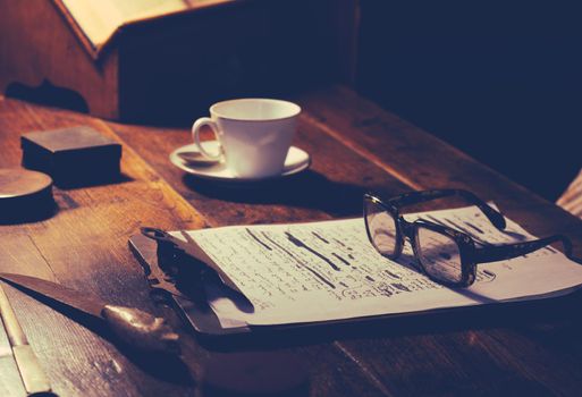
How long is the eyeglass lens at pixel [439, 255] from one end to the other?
Approximately 0.06 m.
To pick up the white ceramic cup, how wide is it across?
Approximately 0.10 m.
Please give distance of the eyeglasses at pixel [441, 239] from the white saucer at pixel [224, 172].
Approximately 0.33 m.
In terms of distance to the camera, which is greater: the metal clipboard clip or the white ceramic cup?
The white ceramic cup.
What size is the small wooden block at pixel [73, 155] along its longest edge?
Approximately 0.10 m.
